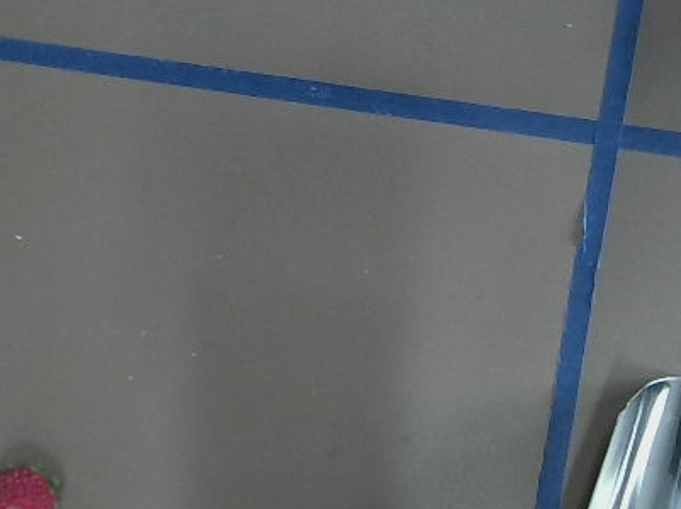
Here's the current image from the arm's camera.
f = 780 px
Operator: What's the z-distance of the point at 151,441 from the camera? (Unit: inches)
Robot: 13.8 inches
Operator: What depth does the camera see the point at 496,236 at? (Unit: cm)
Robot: 32.3 centimetres
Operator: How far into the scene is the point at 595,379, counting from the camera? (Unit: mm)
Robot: 321 millimetres
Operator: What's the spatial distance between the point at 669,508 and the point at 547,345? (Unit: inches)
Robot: 3.2 inches
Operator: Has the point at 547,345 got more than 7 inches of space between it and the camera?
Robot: yes
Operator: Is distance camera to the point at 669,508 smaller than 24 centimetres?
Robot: no
